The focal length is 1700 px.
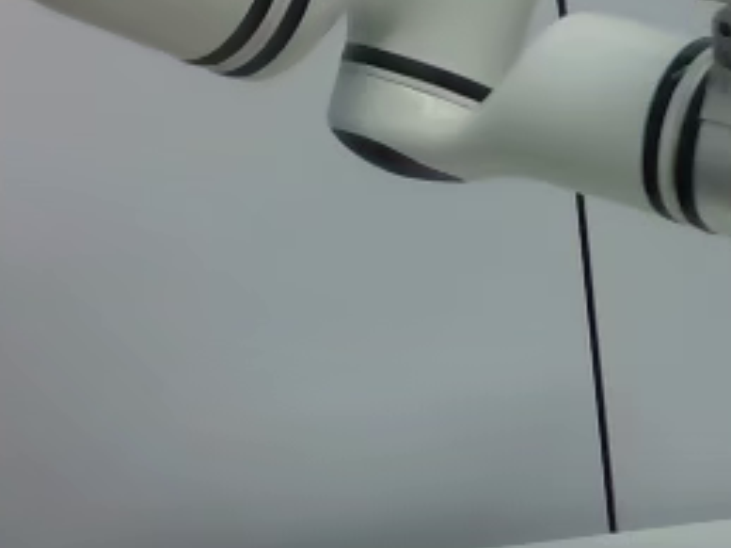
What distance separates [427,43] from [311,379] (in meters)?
0.31

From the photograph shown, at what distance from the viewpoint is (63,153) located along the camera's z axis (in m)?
0.81

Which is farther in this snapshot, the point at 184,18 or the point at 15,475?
the point at 15,475

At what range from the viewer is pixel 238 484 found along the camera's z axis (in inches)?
32.84

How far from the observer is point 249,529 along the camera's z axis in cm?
83.8

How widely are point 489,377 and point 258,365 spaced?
4.33 inches

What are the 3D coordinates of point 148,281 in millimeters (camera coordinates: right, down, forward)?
(-101, 3, 820)

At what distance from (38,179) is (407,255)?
17.3cm

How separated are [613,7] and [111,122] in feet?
0.78

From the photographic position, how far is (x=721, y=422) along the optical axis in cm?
81.6

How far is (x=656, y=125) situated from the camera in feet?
1.62

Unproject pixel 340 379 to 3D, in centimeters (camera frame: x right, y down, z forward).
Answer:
(-1.2, 5.1, 82.4)

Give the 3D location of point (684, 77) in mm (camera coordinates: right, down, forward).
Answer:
(92, -57, 490)

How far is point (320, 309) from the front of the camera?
2.685 ft

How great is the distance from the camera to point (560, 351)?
814 mm

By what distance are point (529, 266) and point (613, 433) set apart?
0.09m

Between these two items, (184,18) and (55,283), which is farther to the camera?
(55,283)

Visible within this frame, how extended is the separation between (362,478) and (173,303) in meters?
0.12

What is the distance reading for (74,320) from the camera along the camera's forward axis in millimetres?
825

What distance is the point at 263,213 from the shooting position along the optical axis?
81.2 cm
